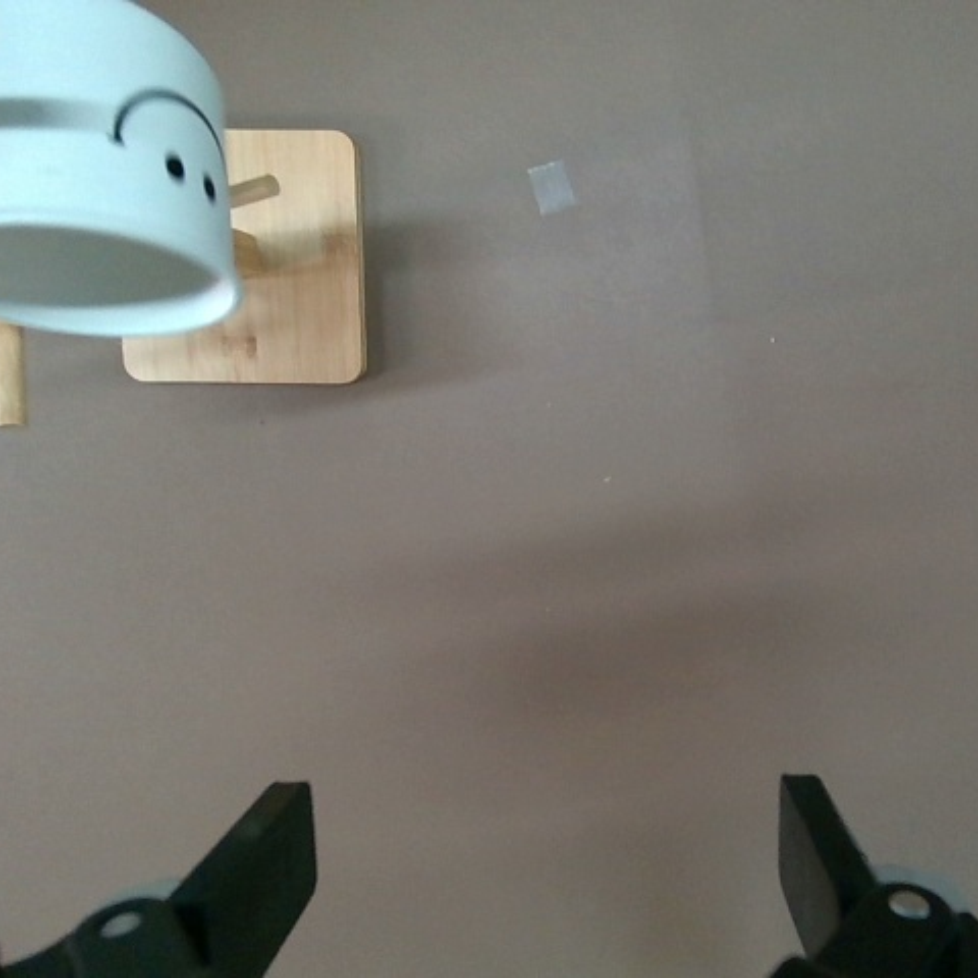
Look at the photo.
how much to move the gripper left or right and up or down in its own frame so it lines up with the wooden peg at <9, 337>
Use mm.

left 213 millimetres and up 111 millimetres

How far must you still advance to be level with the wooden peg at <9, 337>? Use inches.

approx. 5.5 inches

